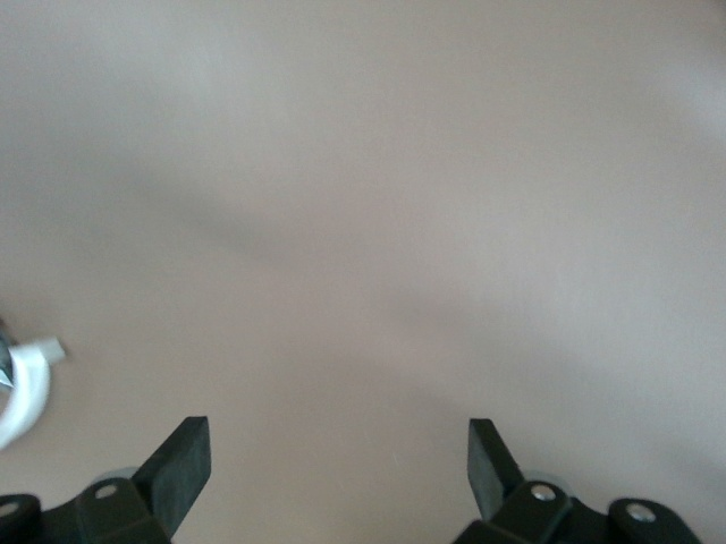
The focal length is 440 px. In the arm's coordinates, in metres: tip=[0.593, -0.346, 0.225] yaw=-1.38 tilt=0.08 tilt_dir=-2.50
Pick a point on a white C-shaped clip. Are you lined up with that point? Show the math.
White C-shaped clip: at (34, 357)
Where the gripper would land: (346, 306)
Gap right in the image ≈ -0.272 m
Gap up in the image ≈ -0.037 m
Image right, in the arm's axes = (cos(yaw), sin(yaw)) = (cos(-1.38), sin(-1.38)) = (0.190, -0.982)
Image up, in the arm's axes = (-sin(yaw), cos(yaw)) = (0.982, 0.190)
Move = gap right × image right + gap up × image up = -0.272 × (0.190, -0.982) + (-0.037) × (0.982, 0.190) = (-0.088, 0.260) m
Target = tip + move = (0.593, -0.346) + (-0.088, 0.260) = (0.505, -0.086) m
Distance to move = √((-0.088)² + 0.260²) = 0.274 m
Lined up (within 0.02 m)? 0.274 ≥ 0.02, so no
